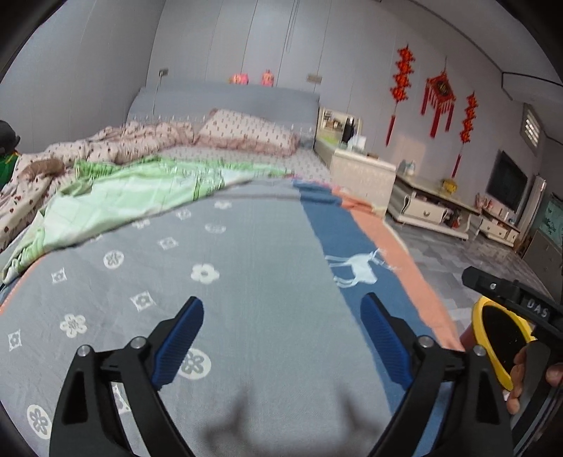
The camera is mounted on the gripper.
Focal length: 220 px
What's the depth to the spot at (403, 150), in mm? Roughly is fine.
2189
The spot at (447, 301) — depth, in mm? Roughly is fine.
1104
Please tell me the depth of the spot at (187, 202) as seen from the camera. In mm, please. Roughly is fine.
553
Say which is nearer to the lens: the spot at (166, 340) or the spot at (375, 209).
spot at (166, 340)
Let me know the depth of the spot at (399, 170). In mm, please. Roughly is fine.
2316
How far away from the viewer does the spot at (364, 157) sit, in mm? Roughly is fine.
1222
Judging from the image, how far is the spot at (364, 157) from the spot at (187, 202), in mm? Roughly is fine.
1106
